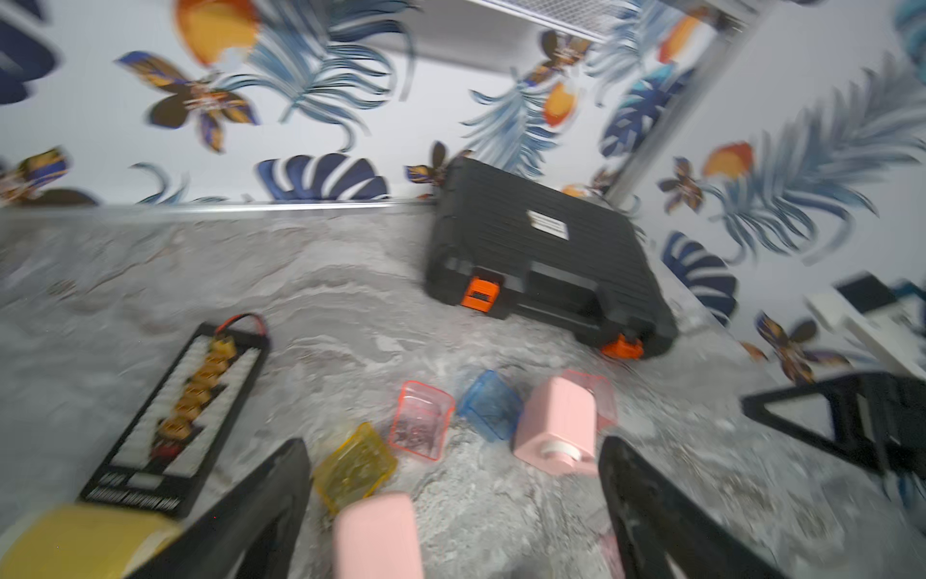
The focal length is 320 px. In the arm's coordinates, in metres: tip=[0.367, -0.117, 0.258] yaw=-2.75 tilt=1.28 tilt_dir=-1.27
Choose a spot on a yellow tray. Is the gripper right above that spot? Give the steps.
Yellow tray: at (353, 467)
Going straight down, the gripper lands at: (379, 548)
Offset right in the image ~ -0.024 m
Offset up in the image ~ 0.062 m
Image right, in the arm's axes = (cos(yaw), sin(yaw)) = (cos(-2.75), sin(-2.75)) = (-0.924, -0.382)
Image up, in the arm's axes = (-sin(yaw), cos(yaw)) = (0.382, -0.924)
Move = offset right * image right + offset up * image up = -0.024 * (-0.924, -0.382) + 0.062 * (0.382, -0.924) = (0.046, -0.048) m
Target = tip + move = (0.367, -0.117) + (0.046, -0.048) = (0.413, -0.165) m
Distance to move = sqrt(0.046**2 + (-0.048)**2) = 0.066 m
Lined up (within 0.02 m)? 0.066 >= 0.02, so no
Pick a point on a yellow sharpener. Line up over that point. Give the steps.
Yellow sharpener: at (84, 541)
Going straight down, the gripper lands at: (379, 548)
Offset right in the image ~ -0.154 m
Offset up in the image ~ -0.004 m
Image right, in the arm's axes = (cos(yaw), sin(yaw)) = (cos(-2.75), sin(-2.75)) = (-0.924, -0.382)
Image up, in the arm's axes = (-sin(yaw), cos(yaw)) = (0.382, -0.924)
Move = offset right * image right + offset up * image up = -0.154 * (-0.924, -0.382) + (-0.004) * (0.382, -0.924) = (0.141, 0.063) m
Target = tip + move = (0.367, -0.117) + (0.141, 0.063) = (0.508, -0.054) m
Distance to move = sqrt(0.141**2 + 0.063**2) = 0.154 m
Lined up before moving (within 0.02 m)? 0.154 >= 0.02, so no
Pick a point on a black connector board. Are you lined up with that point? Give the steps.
Black connector board: at (174, 421)
Going straight down, the gripper lands at: (379, 548)
Offset right in the image ~ -0.172 m
Offset up in the image ~ 0.076 m
Image right, in the arm's axes = (cos(yaw), sin(yaw)) = (cos(-2.75), sin(-2.75)) = (-0.924, -0.382)
Image up, in the arm's axes = (-sin(yaw), cos(yaw)) = (0.382, -0.924)
Move = offset right * image right + offset up * image up = -0.172 * (-0.924, -0.382) + 0.076 * (0.382, -0.924) = (0.188, -0.005) m
Target = tip + move = (0.367, -0.117) + (0.188, -0.005) = (0.555, -0.122) m
Distance to move = sqrt(0.188**2 + (-0.005)**2) = 0.188 m
Lined up (within 0.02 m)? 0.188 >= 0.02, so no
